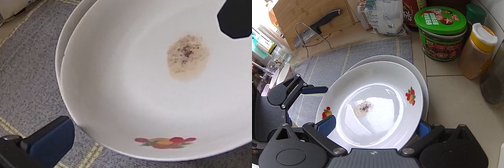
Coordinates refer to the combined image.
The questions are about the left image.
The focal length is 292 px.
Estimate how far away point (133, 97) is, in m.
0.171
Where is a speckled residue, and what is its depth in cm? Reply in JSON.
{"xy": [187, 55], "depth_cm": 18.9}
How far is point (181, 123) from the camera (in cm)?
15.2
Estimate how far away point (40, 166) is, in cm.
7.6
